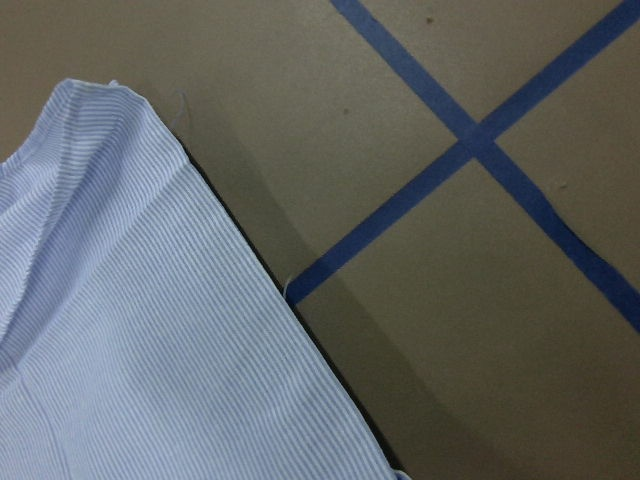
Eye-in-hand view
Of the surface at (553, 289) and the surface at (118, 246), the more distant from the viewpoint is the surface at (118, 246).
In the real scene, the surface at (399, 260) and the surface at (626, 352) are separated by 9 cm, point to point.
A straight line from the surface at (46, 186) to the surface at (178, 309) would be 11 cm long.
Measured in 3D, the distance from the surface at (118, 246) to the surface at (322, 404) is 14 cm.
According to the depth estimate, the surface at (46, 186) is 26 cm from the camera.
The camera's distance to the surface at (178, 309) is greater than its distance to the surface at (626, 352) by 6 cm.
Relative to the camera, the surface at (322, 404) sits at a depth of 20 cm.
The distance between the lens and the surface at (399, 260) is 20 cm.
